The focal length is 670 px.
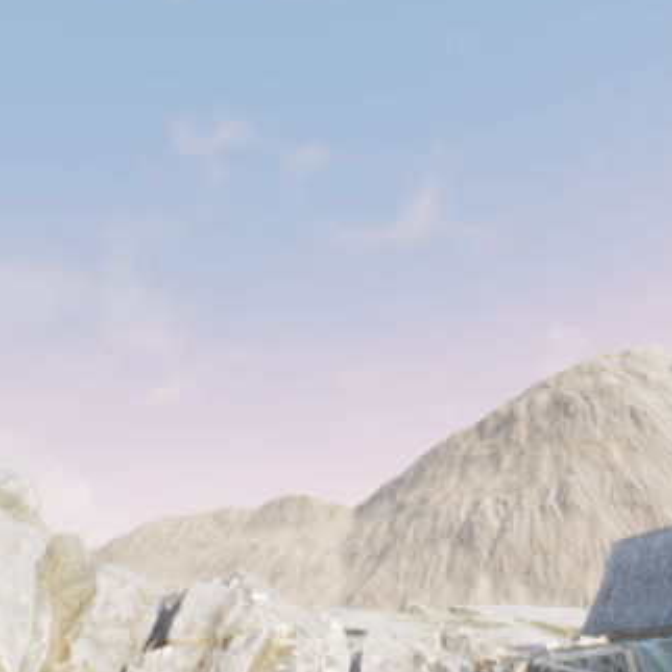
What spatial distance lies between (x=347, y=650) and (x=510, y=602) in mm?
53798

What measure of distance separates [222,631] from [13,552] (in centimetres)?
773

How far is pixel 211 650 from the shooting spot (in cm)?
2295

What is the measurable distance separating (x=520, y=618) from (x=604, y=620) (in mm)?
17721

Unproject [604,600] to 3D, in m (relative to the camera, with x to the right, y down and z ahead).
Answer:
(9.46, 9.38, 22.53)

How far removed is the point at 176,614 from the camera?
24529 millimetres

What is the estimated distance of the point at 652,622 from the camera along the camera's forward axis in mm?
19693

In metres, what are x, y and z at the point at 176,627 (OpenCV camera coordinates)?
(-5.75, 10.74, 24.01)

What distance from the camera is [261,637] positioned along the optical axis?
22.8 metres

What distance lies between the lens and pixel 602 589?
2311 cm

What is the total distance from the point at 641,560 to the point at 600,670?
19.6ft

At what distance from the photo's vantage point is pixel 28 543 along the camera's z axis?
2420 centimetres

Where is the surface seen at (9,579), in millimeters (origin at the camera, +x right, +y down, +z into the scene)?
(-10611, 8080, 21871)

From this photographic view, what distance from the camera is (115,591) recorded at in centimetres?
2580

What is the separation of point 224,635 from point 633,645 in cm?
1374

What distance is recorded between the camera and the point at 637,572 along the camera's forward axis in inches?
874

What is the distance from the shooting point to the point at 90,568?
2622 cm
